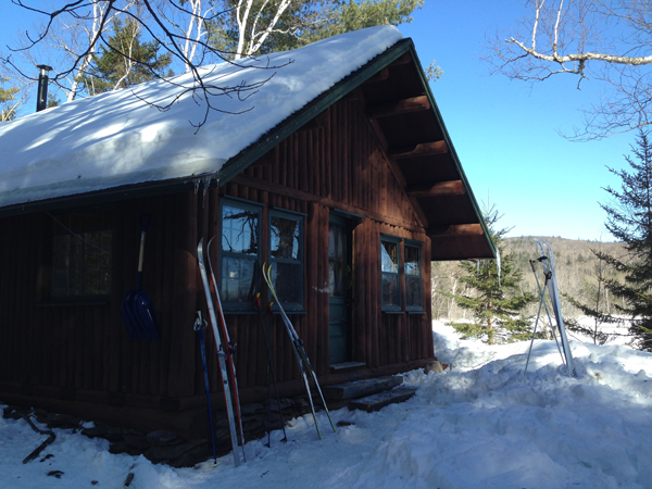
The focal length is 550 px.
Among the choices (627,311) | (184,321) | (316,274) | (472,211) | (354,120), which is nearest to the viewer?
(184,321)

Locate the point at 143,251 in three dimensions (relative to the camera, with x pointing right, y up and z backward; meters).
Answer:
(-1.95, -0.08, -5.86)

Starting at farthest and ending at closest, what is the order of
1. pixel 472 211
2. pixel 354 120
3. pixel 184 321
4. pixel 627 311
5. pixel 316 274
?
pixel 627 311 → pixel 472 211 → pixel 354 120 → pixel 316 274 → pixel 184 321

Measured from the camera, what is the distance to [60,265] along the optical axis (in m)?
6.68

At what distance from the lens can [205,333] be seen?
573 cm

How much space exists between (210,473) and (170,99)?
4.58 m

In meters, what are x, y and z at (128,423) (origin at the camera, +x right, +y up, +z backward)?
(-2.03, -1.84, -5.63)

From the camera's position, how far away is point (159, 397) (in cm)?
550

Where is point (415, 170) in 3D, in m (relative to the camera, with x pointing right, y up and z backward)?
(1.72, 1.43, -10.52)

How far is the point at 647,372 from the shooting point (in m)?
8.19

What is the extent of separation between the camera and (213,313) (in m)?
5.21

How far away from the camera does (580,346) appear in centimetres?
1086

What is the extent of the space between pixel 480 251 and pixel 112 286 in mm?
8424

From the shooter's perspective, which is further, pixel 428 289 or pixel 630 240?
pixel 630 240

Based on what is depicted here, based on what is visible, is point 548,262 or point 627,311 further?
point 627,311

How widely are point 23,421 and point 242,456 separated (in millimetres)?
2733

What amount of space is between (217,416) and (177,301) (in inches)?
50.1

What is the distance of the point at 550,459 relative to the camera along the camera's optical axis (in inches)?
162

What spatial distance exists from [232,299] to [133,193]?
1849 mm

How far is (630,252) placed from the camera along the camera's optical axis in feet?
68.7

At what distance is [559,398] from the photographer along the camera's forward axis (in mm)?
6055

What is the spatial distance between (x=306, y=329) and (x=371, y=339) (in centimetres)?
187

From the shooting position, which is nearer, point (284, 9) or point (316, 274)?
point (316, 274)
